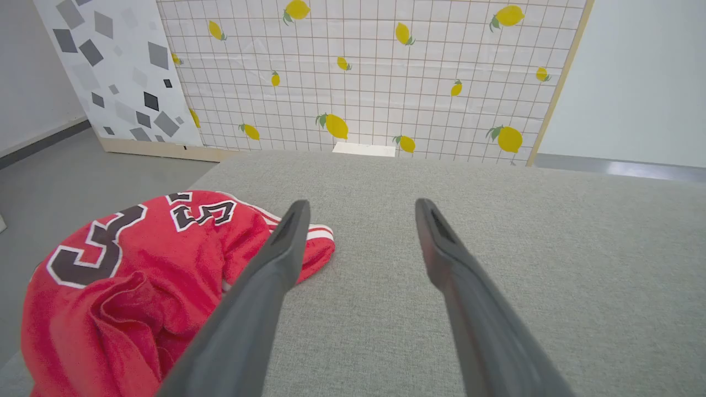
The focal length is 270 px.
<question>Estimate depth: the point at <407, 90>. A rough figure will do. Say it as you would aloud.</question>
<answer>Eighty-five centimetres.</answer>
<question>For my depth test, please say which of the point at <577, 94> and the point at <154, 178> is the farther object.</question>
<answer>The point at <154, 178>.</answer>
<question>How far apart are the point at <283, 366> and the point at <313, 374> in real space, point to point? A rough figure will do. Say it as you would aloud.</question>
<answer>Two centimetres.</answer>
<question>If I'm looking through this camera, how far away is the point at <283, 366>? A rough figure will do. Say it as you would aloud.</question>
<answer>Nineteen centimetres.</answer>
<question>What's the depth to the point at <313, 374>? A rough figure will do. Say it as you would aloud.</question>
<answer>Nineteen centimetres.</answer>
